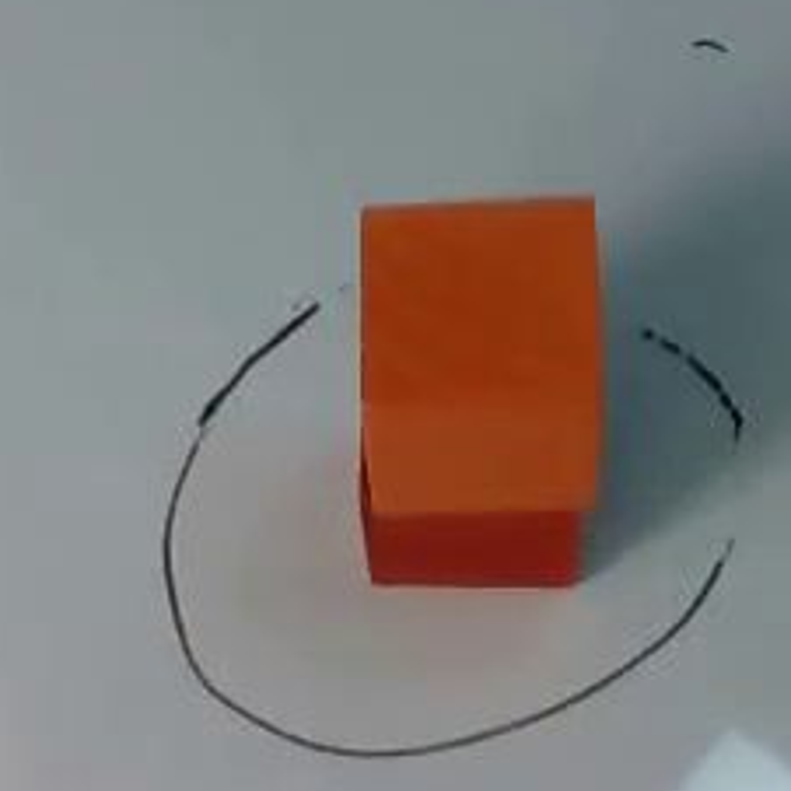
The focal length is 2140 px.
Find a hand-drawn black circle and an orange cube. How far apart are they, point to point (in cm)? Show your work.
Hand-drawn black circle: at (701, 369), depth: about 53.5 cm
Orange cube: at (481, 295), depth: about 44.0 cm
Offset across the image: about 6.3 cm
Depth offset = 53.5 - 44.0 = 9.5 cm
Straight-line distance = sqrt(offset across the image^2 + depth offset^2) = sqrt(6.3^2 + 9.5^2) = 11.4 cm
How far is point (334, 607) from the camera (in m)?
0.515
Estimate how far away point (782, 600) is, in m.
0.506
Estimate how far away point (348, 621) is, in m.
0.513
